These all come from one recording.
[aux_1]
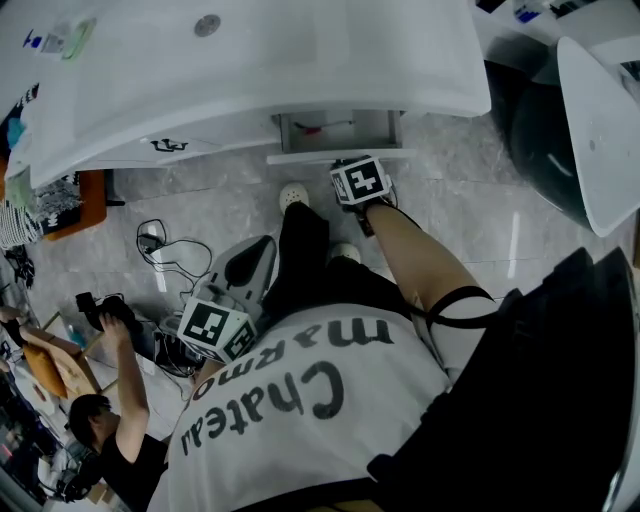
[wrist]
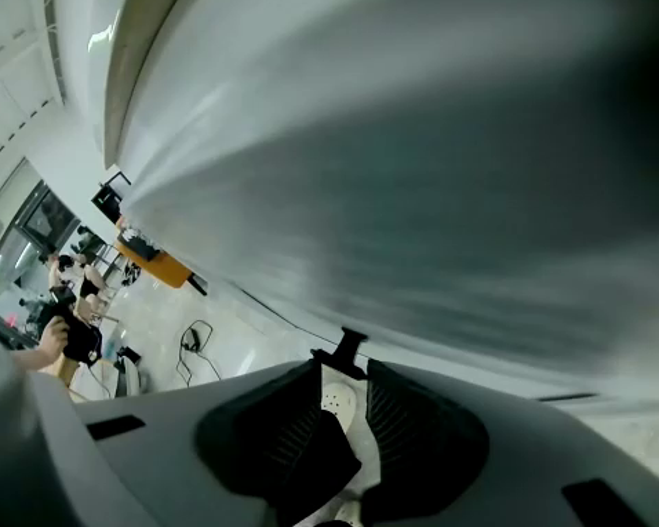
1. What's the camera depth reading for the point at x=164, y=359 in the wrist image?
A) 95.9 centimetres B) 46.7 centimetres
A)
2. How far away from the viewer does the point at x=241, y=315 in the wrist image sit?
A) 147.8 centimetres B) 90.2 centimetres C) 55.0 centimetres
B)
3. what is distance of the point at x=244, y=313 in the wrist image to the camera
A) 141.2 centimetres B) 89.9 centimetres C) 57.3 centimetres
B)
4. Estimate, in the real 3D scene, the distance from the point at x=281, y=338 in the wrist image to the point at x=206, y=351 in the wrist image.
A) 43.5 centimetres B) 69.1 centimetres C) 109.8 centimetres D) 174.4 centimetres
A)
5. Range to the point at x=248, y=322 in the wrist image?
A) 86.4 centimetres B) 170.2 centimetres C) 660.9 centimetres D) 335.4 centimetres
A)
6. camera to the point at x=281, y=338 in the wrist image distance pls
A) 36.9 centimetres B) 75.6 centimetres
B)
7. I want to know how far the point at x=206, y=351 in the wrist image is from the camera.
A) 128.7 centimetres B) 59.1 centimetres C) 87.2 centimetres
C)
